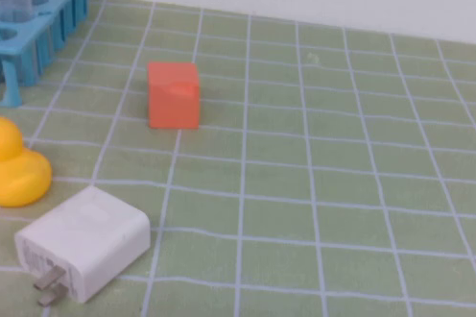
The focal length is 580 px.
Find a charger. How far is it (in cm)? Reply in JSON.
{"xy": [83, 243], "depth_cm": 30.2}
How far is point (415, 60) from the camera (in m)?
0.582
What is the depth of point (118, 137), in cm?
42.8
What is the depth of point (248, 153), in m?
0.431
